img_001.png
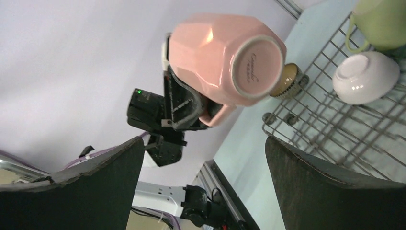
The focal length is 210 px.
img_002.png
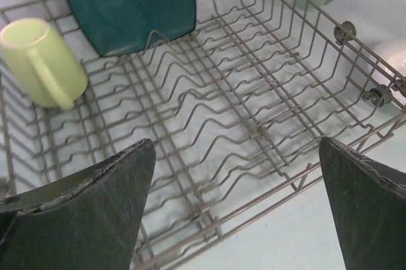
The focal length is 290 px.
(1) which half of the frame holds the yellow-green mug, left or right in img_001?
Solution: right
